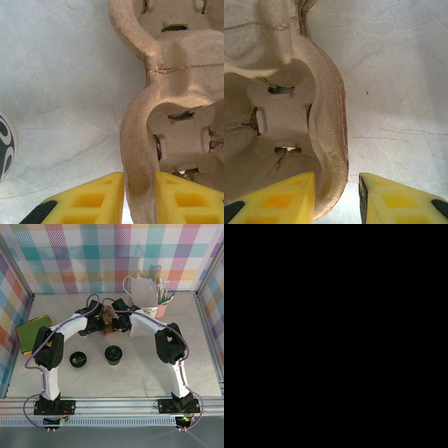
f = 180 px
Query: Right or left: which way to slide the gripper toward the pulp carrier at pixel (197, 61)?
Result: Right.
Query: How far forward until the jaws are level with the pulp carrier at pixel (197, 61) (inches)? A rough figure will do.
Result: 1 inch.
